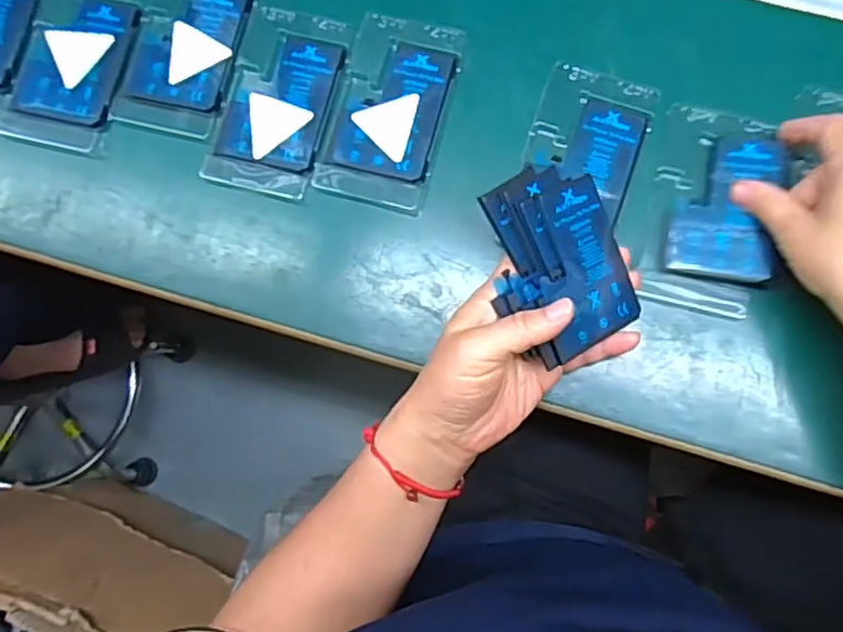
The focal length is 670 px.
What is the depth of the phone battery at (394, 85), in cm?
43.7
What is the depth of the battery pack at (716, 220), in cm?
41.2
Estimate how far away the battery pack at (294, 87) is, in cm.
44.1
